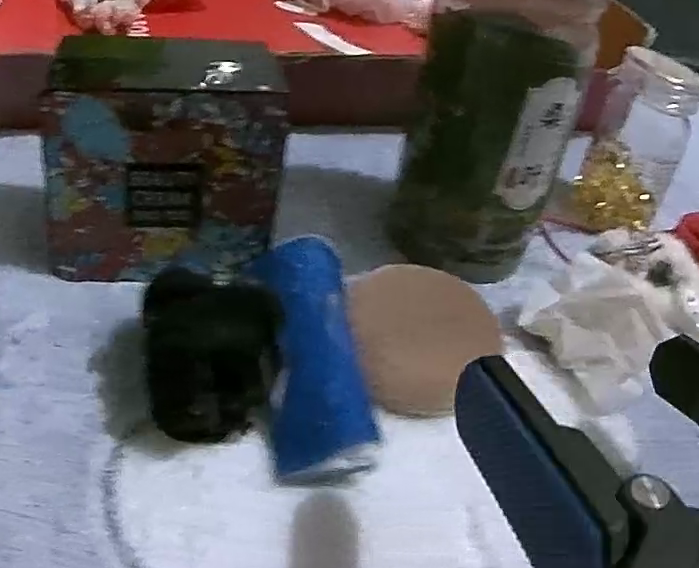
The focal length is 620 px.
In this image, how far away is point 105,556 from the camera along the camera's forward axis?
117 mm

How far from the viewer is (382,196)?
0.24 m

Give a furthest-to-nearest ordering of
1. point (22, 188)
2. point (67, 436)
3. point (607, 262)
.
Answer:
point (607, 262) → point (22, 188) → point (67, 436)

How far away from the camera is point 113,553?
0.12m

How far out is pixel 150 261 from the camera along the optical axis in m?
0.18

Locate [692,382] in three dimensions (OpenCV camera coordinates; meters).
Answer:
(0.097, 0.030, 0.152)

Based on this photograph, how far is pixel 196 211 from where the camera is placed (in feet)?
0.56

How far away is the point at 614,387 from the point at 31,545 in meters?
0.17

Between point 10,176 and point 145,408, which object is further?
point 10,176

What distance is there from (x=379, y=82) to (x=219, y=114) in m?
0.12

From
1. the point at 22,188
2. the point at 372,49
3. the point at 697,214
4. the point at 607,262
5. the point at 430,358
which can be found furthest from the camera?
the point at 372,49

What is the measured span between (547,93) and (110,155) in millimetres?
128

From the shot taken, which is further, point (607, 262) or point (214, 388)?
point (607, 262)

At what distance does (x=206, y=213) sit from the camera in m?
0.17

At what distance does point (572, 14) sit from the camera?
0.523 feet

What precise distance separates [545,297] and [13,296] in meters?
0.17

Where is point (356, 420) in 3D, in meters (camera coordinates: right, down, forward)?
(0.003, 0.032, 0.145)

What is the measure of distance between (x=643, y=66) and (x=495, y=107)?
9.9cm

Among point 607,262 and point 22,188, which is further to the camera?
point 607,262

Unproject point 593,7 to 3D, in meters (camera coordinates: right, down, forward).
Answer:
(0.077, -0.077, 0.161)

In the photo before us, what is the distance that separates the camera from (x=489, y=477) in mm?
106

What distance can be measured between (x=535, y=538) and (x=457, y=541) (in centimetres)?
5.6

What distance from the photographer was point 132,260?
6.96 inches
